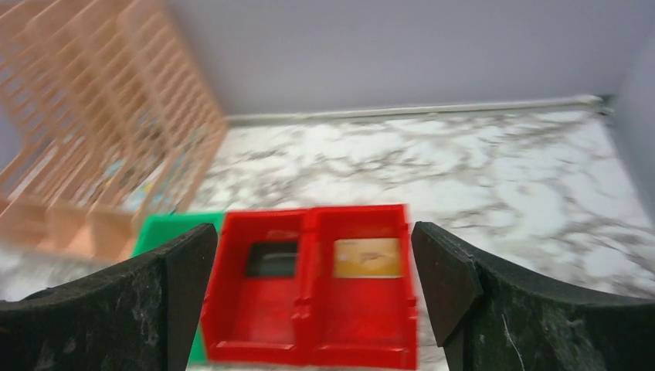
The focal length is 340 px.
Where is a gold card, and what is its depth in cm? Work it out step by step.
Pixel: (367, 256)
Edges: (367, 239), (367, 277)
Apparent size = 277 - 239 = 38 px
Actual size ≈ 5.4 cm
Distance from the camera = focal length × actual size / apparent size = 340 × 5.4 / 38 = 48.3 cm
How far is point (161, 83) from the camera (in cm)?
49.8
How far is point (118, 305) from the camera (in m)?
0.078
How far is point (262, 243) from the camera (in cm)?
49.6
